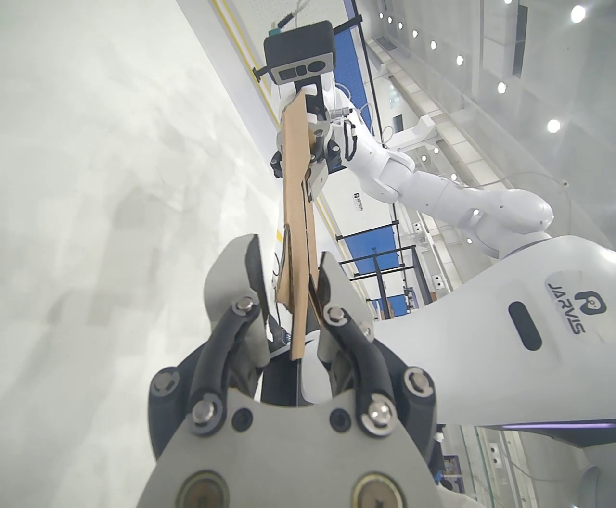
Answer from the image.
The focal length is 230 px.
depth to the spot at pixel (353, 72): 241.9 cm
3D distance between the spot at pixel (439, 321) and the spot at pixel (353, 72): 295.8 cm
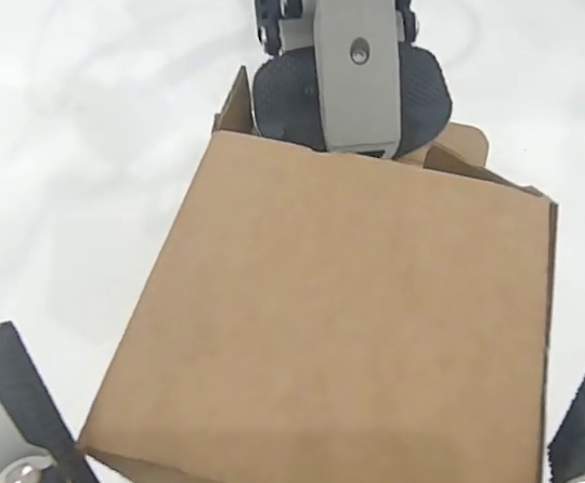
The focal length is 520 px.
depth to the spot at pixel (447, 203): 11.5 cm
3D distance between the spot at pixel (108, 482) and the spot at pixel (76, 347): 5.2 cm
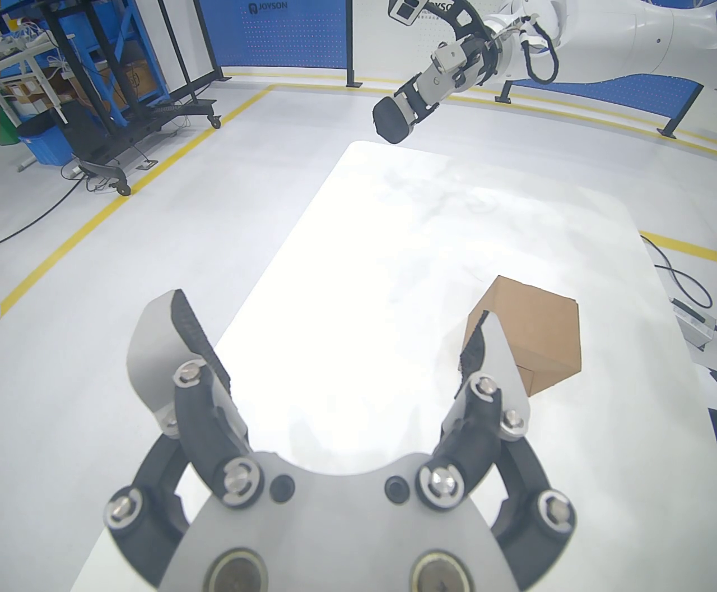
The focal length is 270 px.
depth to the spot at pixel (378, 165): 55.2 cm
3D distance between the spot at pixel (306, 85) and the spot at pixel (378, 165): 288.5 cm
